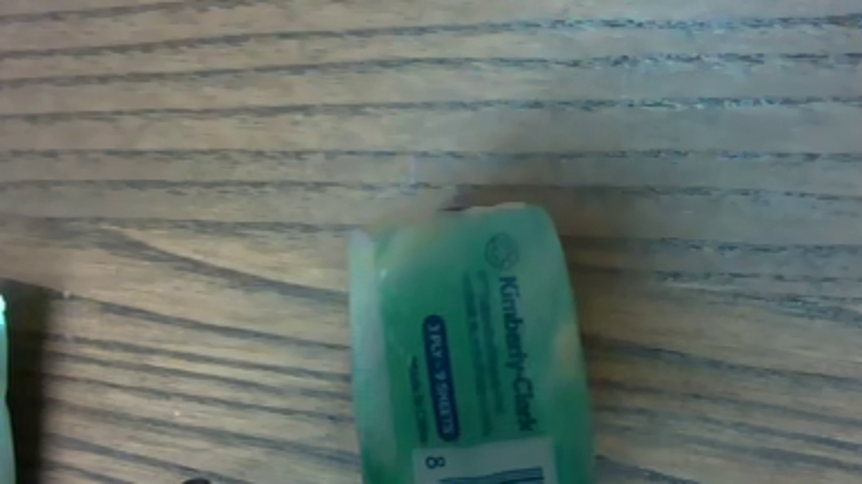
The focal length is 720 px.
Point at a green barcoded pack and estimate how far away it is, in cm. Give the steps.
Location: (472, 396)
Endpoints: (361, 453), (591, 429)
Span in pixels = sqrt((591 - 361)^2 + (453 - 429)^2) = 231 px
True span: about 2.7 cm
Depth = focal length * true span / span in pixels = 720 * 2.7 / 231 = 8.4 cm
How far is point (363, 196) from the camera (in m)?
0.14
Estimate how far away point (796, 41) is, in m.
0.12
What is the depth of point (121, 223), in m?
0.14
